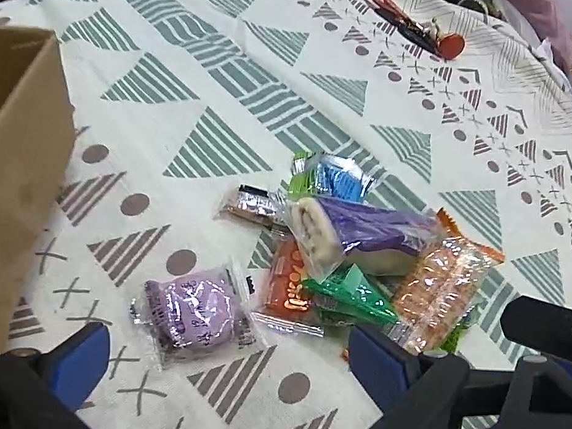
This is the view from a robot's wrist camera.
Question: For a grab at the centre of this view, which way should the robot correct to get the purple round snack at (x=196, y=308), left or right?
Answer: left

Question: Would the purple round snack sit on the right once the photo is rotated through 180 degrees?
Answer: yes

